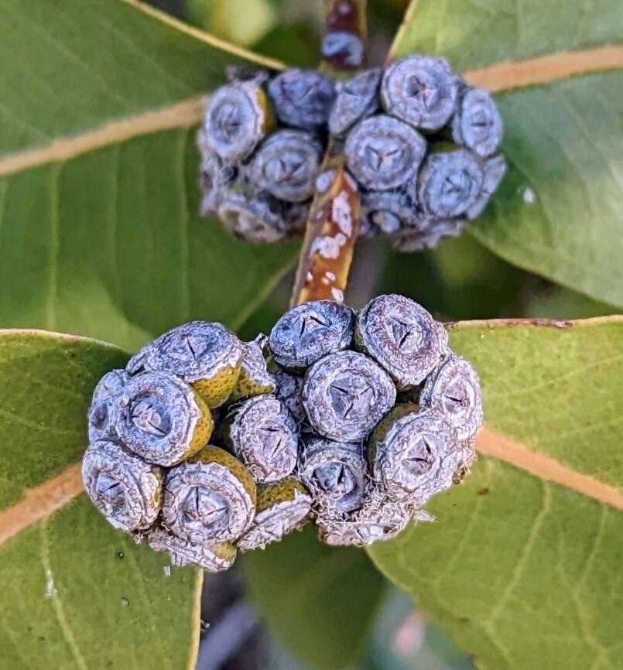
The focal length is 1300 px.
Straight-line distance, the glaucous seed capsule at (413,454) to the woody seed capsule at (199,358): 2.3 cm.
The distance from the camera to the yellow-green seed capsule at (209,497) is 12.3 cm.
The cluster of gum nuts at (283,431) lies at a distance from the yellow-green seed capsule at (209,497) of about 1.0 cm.
